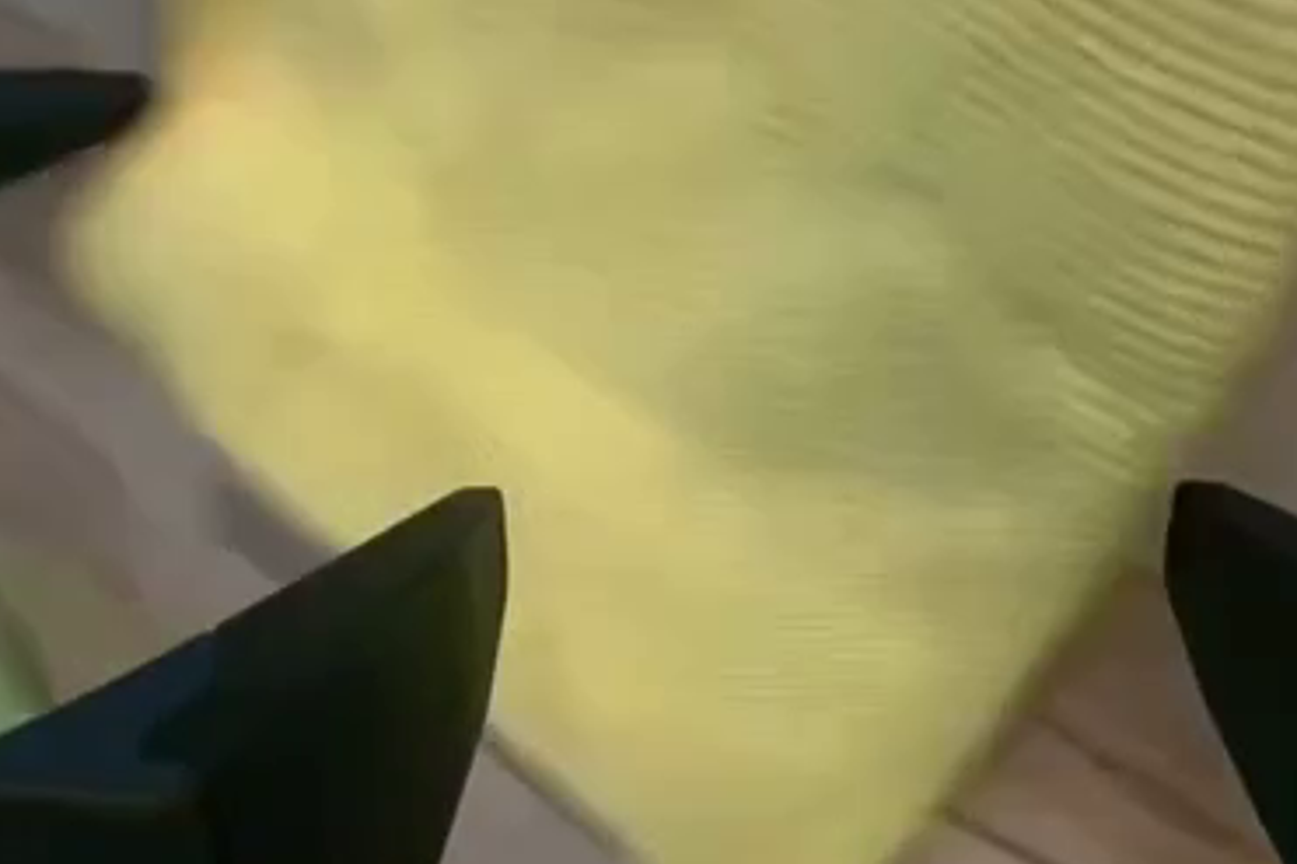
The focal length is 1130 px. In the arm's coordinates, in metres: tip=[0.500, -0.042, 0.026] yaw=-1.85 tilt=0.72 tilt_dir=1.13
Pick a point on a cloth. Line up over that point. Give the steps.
Cloth: at (791, 232)
Spot straight below the gripper: (974, 466)
Error right in the image ≈ -0.025 m
Error up in the image ≈ 0.024 m
Image right, in the arm's axes = (cos(yaw), sin(yaw)) = (cos(-1.85), sin(-1.85)) = (-0.276, -0.961)
Image up, in the arm's axes = (-sin(yaw), cos(yaw)) = (0.961, -0.276)
Move = error right × image right + error up × image up = -0.025 × (-0.276, -0.961) + 0.024 × (0.961, -0.276) = (0.030, 0.017) m
New position = tip + move = (0.500, -0.042) + (0.030, 0.017) = (0.530, -0.025) m
Length of the move = √(0.030² + 0.017²) = 0.034 m
Lined up to begin with (within 0.02 m)? 0.034 ≥ 0.02, so no
